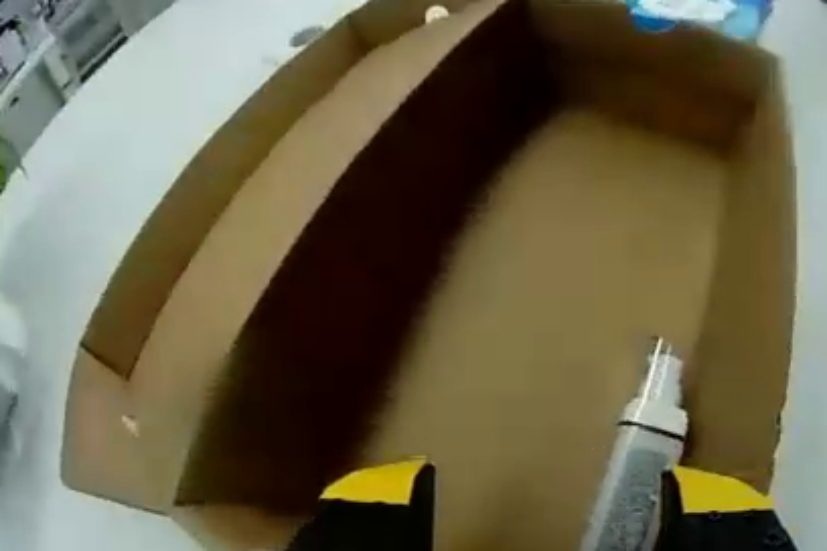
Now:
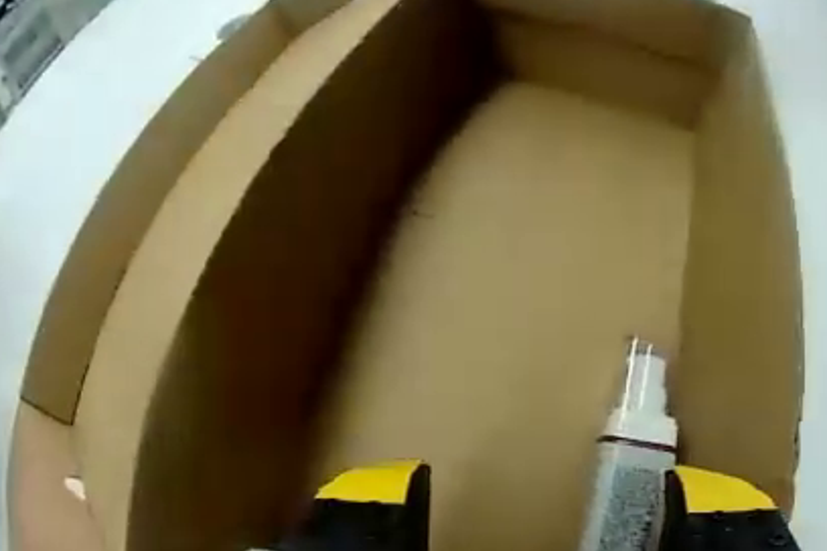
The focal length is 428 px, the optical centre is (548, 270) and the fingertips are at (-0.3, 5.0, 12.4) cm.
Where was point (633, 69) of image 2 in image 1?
[676, 102]
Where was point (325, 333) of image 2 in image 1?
[384, 320]
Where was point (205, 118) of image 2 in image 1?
[282, 118]
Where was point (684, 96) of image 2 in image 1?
[721, 125]
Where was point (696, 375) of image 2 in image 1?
[710, 376]
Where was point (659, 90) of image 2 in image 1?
[699, 119]
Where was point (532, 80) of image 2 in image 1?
[586, 104]
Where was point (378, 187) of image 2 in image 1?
[442, 195]
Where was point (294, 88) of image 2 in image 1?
[371, 102]
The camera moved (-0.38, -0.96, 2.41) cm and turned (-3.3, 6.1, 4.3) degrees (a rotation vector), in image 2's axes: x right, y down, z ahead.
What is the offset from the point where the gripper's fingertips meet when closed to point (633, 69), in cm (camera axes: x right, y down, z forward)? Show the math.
Match in image 1: (676, 102)
Lens distortion: too large to triangulate
Depth ≈ 21.7 cm
Right of the camera ≈ 4.8 cm
Down from the camera ≈ -11.2 cm
From the fingertips = (right, down, depth) - fingertips = (4.8, -11.2, 21.7) - (-0.3, 5.0, 12.4) = (5.1, -16.2, 9.3) cm
Between the fingers? no
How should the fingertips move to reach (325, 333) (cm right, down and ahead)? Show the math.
Match in image 1: (384, 320)
Lens distortion: too large to triangulate
Depth ≈ 15.4 cm
Right of the camera ≈ -9.0 cm
Down from the camera ≈ 2.5 cm
From the fingertips = (right, down, depth) - fingertips = (-9.0, 2.5, 15.4) - (-0.3, 5.0, 12.4) = (-8.7, -2.5, 3.0) cm
Between the fingers? no
